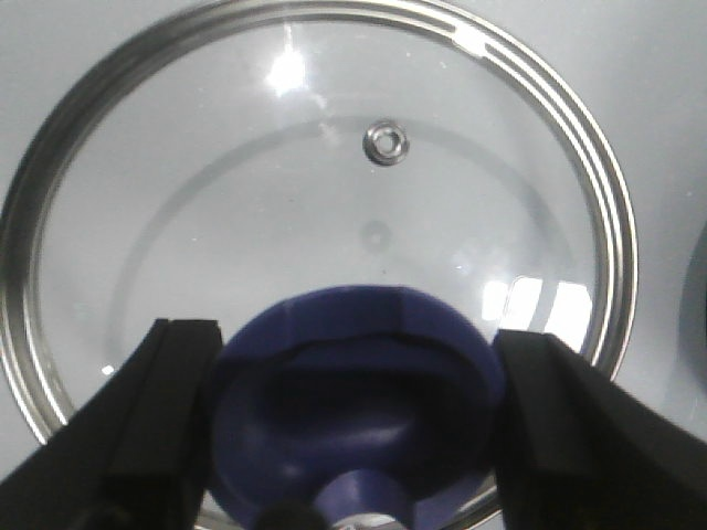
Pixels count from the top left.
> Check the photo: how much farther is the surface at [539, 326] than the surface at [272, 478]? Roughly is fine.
11 cm
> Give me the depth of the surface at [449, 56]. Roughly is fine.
18 cm
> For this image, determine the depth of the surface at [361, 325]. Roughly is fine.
9 cm
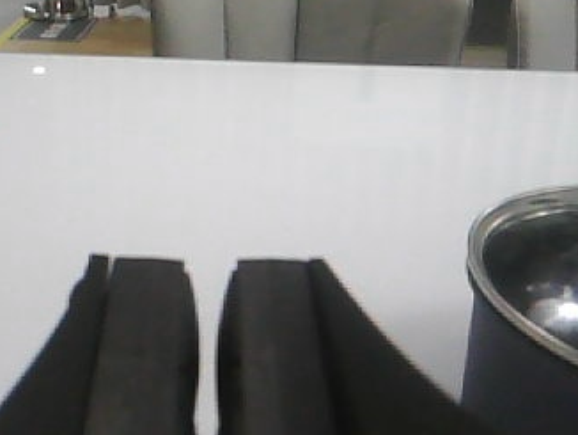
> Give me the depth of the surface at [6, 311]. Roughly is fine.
47 cm
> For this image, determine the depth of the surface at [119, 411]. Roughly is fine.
8 cm
